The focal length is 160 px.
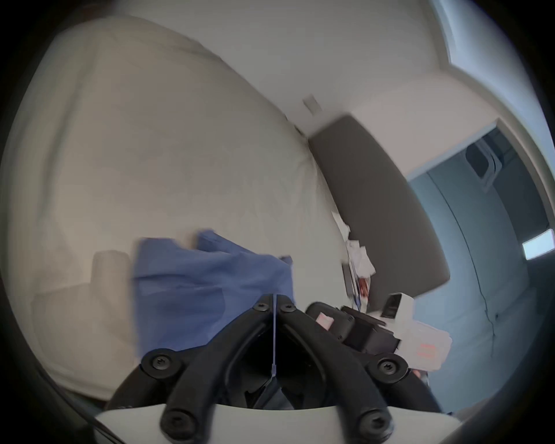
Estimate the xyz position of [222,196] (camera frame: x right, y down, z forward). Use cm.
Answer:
(-10.4, -4.9, 29.6)

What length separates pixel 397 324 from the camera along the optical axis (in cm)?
14.2

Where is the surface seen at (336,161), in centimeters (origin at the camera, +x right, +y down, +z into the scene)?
(45.4, -47.5, 116.0)

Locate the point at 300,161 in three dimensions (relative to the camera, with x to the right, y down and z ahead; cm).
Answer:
(13.0, -35.2, 89.2)

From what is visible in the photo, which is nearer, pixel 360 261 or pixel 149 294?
pixel 149 294

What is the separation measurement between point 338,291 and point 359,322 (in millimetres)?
445

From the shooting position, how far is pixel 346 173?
3.527 feet

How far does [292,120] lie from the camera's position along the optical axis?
1281mm

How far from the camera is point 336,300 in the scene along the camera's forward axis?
50.5cm

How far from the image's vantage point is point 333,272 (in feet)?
1.911

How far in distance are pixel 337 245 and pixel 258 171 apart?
52.6cm

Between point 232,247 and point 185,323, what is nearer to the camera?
point 185,323

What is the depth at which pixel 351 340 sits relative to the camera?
0.138 metres

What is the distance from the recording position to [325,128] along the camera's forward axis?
133.4 centimetres

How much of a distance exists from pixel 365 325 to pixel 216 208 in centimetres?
27.8

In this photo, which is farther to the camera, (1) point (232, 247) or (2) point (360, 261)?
(2) point (360, 261)

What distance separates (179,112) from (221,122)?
144 mm

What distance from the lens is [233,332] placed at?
2.45 inches

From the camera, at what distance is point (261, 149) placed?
0.536 m

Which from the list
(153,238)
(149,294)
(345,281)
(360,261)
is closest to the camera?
(149,294)

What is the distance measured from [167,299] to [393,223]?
100.5 cm

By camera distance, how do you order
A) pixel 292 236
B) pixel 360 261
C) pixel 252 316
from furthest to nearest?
pixel 360 261
pixel 292 236
pixel 252 316

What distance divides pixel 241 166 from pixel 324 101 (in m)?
1.269
